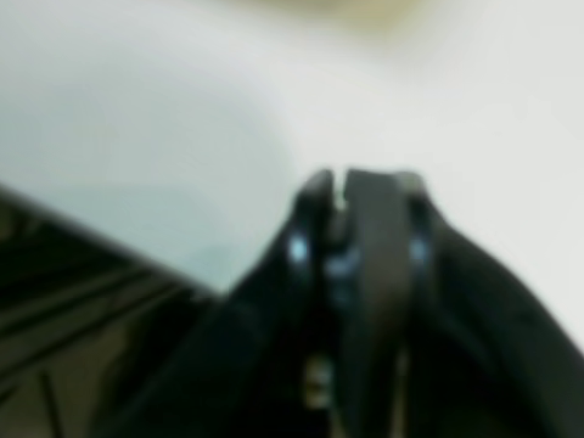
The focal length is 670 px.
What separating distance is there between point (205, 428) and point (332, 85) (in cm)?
9.5

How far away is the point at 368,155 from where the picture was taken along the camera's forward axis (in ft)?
0.479

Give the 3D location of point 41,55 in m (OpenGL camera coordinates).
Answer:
(-0.053, 0.035, -0.156)

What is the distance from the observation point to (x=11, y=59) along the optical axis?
15.7 cm

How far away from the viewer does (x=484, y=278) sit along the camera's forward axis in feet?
0.281

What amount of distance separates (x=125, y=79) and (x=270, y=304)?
0.278 ft

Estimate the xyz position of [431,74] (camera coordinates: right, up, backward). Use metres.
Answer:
(0.030, 0.031, -0.143)

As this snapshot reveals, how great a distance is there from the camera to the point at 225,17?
0.487 feet

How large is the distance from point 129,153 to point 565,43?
0.317ft

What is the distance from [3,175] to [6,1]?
0.037 metres

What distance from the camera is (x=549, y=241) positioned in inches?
5.53

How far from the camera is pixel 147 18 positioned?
5.97 inches

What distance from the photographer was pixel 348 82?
5.72 inches

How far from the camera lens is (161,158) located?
0.501ft

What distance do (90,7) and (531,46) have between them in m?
0.094

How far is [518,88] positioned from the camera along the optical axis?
14.0 cm

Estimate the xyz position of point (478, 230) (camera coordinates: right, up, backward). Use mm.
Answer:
(41, -3, -143)
